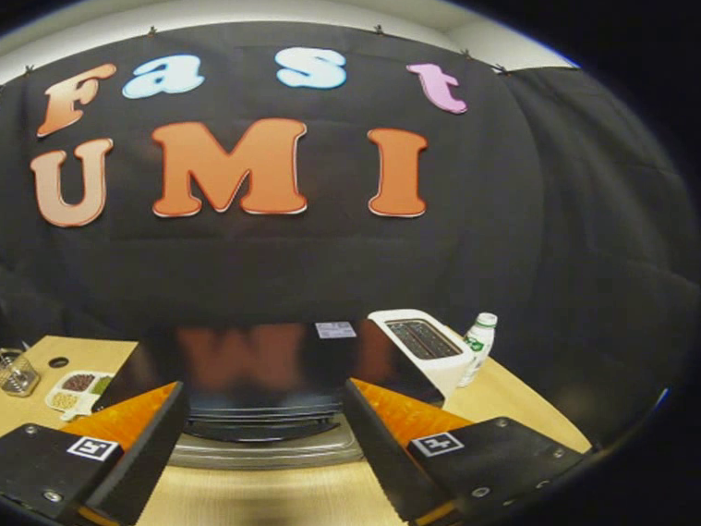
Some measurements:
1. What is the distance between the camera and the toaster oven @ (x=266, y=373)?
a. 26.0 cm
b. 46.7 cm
a
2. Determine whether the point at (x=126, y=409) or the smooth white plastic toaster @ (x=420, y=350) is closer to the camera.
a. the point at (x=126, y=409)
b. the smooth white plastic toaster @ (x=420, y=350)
a
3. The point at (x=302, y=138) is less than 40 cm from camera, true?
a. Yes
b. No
b
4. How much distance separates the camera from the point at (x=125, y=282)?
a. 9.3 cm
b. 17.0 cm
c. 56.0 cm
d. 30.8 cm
c
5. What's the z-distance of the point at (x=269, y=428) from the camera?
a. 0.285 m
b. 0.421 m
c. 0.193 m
c
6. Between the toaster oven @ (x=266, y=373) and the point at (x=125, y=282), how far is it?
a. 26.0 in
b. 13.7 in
a
